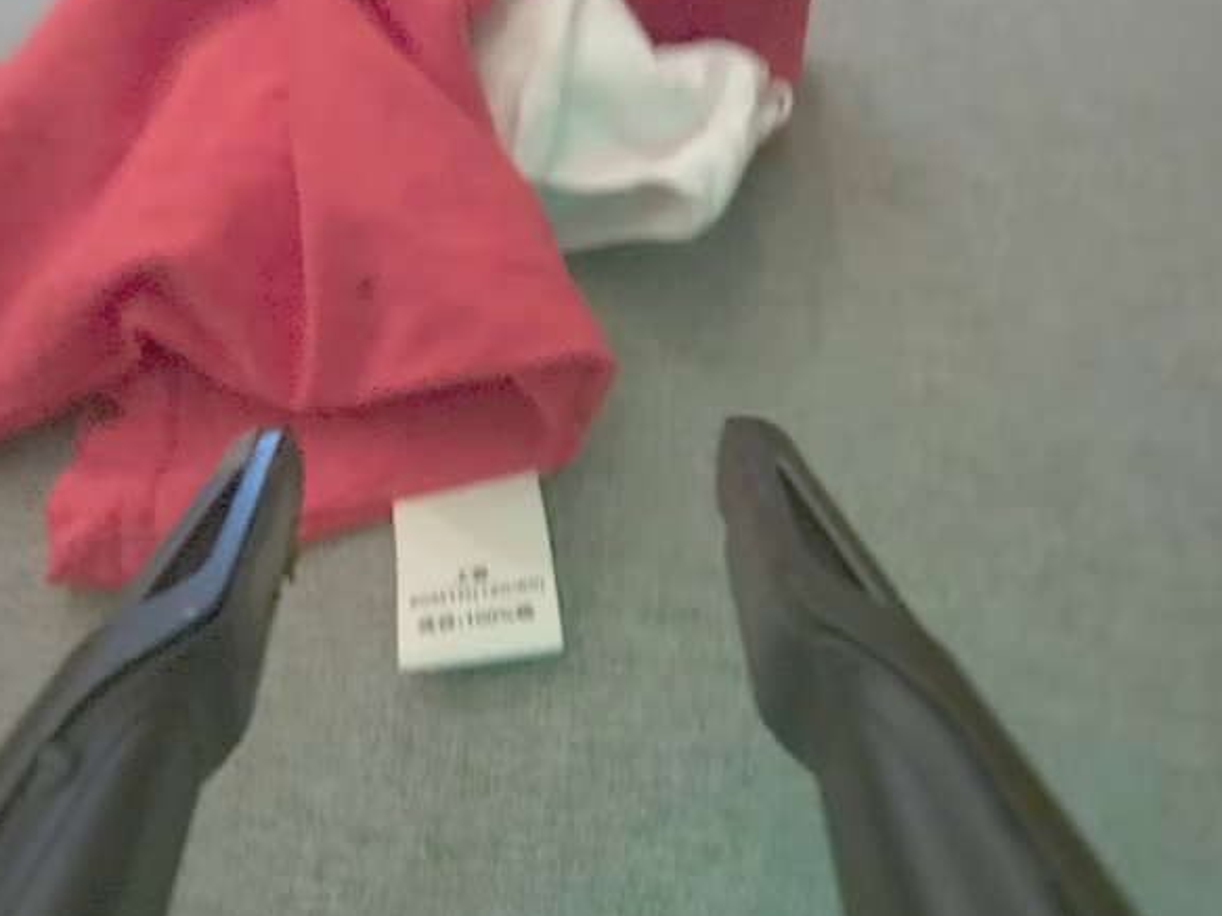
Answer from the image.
The span of the small white care label located at x=476, y=558 from edge to edge is 0.03 m.
